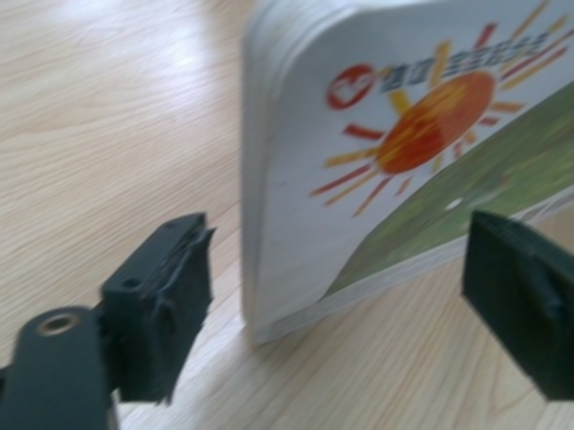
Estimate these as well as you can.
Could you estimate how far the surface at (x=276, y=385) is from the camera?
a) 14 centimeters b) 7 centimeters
a

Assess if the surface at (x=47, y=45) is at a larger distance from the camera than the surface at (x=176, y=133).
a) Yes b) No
a

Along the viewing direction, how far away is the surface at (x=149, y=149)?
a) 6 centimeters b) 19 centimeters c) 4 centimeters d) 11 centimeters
b

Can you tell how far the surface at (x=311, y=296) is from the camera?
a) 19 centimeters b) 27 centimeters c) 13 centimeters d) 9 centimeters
c

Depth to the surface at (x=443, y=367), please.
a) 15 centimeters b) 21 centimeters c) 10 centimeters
a

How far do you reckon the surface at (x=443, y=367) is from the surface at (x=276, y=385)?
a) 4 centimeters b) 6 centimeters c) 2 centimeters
b

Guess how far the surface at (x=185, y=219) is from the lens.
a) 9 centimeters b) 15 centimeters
a

